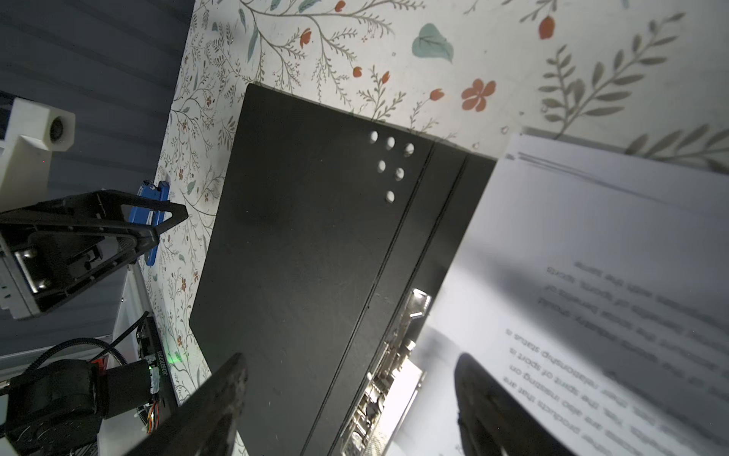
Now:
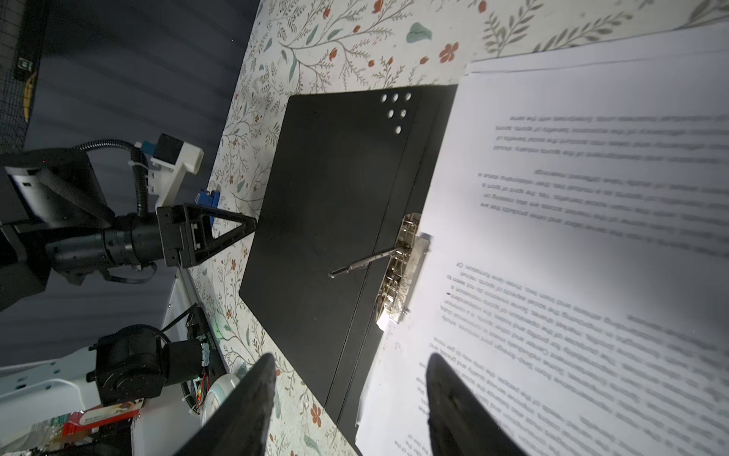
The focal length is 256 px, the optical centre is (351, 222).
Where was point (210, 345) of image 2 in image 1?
[160, 370]
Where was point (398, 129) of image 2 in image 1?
[390, 195]
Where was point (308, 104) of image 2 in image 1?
[271, 105]
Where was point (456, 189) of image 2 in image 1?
[465, 330]
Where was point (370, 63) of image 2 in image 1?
[356, 71]
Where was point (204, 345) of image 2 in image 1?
[153, 370]
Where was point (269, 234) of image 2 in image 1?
[223, 265]
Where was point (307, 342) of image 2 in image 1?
[259, 425]
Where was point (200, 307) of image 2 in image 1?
[152, 317]
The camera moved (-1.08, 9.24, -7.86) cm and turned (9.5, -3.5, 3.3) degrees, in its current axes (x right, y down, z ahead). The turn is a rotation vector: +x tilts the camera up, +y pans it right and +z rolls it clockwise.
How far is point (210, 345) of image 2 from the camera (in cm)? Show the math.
Match in image 1: (160, 370)
Lens distortion: small, but non-square pixels can throw off triangulation
Depth: about 45.4 cm
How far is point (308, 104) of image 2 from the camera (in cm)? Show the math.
Match in image 1: (271, 105)
Lens distortion: small, but non-square pixels can throw off triangulation
Depth: about 35.8 cm
